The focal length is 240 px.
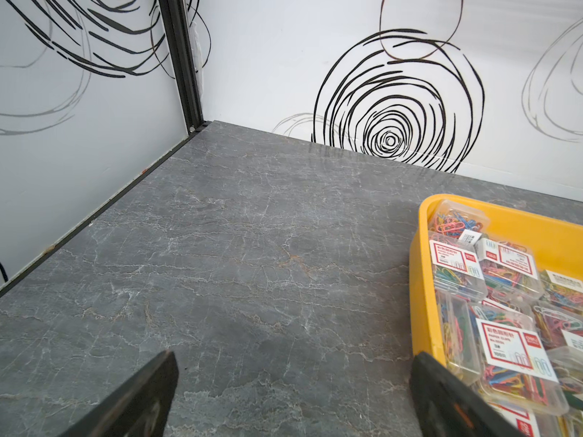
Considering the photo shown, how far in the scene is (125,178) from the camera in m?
0.436

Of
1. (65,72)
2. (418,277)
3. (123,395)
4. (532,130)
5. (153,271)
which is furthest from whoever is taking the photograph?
(532,130)

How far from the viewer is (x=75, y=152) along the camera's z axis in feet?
1.150

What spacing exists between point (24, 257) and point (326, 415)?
40.2 cm

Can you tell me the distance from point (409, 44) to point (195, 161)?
410mm

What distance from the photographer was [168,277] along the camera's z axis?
0.890 feet

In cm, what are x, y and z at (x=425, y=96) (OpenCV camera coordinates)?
(24.8, -21.0, 45.0)

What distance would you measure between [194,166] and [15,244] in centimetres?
23.8

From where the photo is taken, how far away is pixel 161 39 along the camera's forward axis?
1.486 feet

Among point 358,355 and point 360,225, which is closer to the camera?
point 358,355

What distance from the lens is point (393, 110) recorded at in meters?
0.476

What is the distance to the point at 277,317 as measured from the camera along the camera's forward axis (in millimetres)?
249

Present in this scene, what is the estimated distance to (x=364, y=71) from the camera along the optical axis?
453mm

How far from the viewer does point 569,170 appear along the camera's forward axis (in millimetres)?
448

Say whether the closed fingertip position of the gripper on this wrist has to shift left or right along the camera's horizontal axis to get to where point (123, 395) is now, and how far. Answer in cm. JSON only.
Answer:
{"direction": "left", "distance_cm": 4.9}

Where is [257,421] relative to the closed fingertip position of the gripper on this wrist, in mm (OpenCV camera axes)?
(-28, 98, 96)

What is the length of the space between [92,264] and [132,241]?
44 millimetres

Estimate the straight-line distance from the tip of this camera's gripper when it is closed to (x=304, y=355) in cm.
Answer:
14.8

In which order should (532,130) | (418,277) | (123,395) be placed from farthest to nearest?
(532,130)
(418,277)
(123,395)

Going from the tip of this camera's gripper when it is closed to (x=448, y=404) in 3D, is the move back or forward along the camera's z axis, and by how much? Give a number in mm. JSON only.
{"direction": "back", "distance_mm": 24}

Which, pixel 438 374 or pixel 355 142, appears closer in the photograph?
pixel 438 374

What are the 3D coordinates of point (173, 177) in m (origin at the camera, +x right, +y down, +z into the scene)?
(-0.187, -0.060, 0.392)

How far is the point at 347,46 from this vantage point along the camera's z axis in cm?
44.0

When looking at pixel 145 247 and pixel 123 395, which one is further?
pixel 145 247

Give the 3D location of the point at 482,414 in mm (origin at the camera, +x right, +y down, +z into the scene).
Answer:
(49, 47, 62)

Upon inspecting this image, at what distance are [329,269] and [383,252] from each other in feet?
0.261

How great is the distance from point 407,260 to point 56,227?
1.576ft
